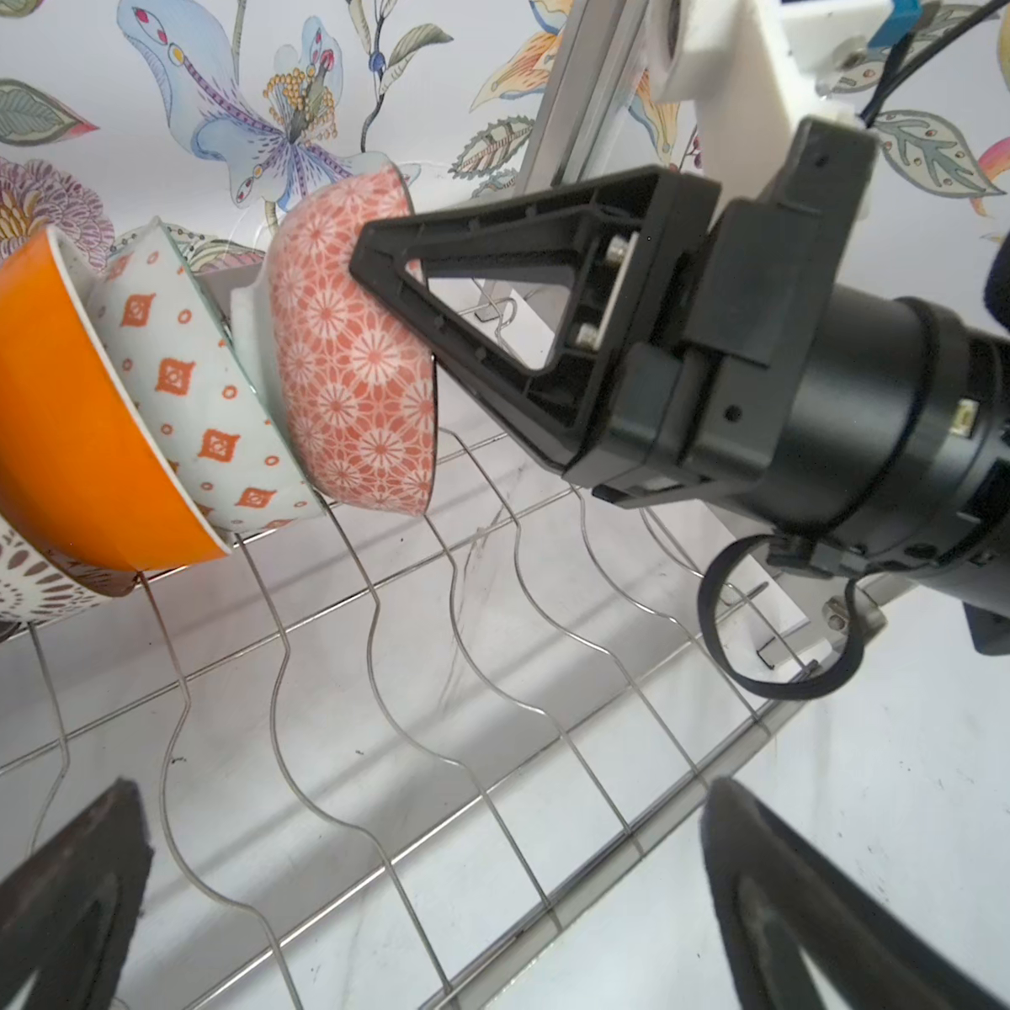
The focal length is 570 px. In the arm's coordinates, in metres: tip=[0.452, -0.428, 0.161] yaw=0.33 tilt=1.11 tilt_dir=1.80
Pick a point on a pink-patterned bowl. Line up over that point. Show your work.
Pink-patterned bowl: at (353, 363)
Going straight down, the gripper lands at: (348, 887)
Offset right in the picture ~ -0.017 m
Offset up in the picture ~ 0.110 m
Picture right, in the arm's axes = (cos(yaw), sin(yaw)) = (cos(0.33), sin(0.33)) = (0.946, 0.324)
Picture up, in the arm's axes = (-sin(yaw), cos(yaw)) = (-0.324, 0.946)
Move = offset right * picture right + offset up * picture up = -0.017 * (0.946, 0.324) + 0.110 * (-0.324, 0.946) = (-0.052, 0.099) m
Goal = tip + move = (0.452, -0.428) + (-0.052, 0.099) = (0.400, -0.329) m
Distance to move = sqrt((-0.052)**2 + 0.099**2) = 0.112 m
Already lined up (within 0.02 m)? 0.112 >= 0.02, so no
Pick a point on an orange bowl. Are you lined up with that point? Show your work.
Orange bowl: at (44, 429)
Going straight down, the gripper lands at: (348, 887)
Offset right in the picture ~ -0.098 m
Offset up in the picture ~ 0.091 m
Picture right, in the arm's axes = (cos(yaw), sin(yaw)) = (cos(0.33), sin(0.33)) = (0.946, 0.324)
Picture up, in the arm's axes = (-sin(yaw), cos(yaw)) = (-0.324, 0.946)
Move = offset right * picture right + offset up * picture up = -0.098 * (0.946, 0.324) + 0.091 * (-0.324, 0.946) = (-0.122, 0.054) m
Goal = tip + move = (0.452, -0.428) + (-0.122, 0.054) = (0.330, -0.374) m
Distance to move = sqrt((-0.122)**2 + 0.054**2) = 0.133 m
Lined up (within 0.02 m)? 0.133 >= 0.02, so no
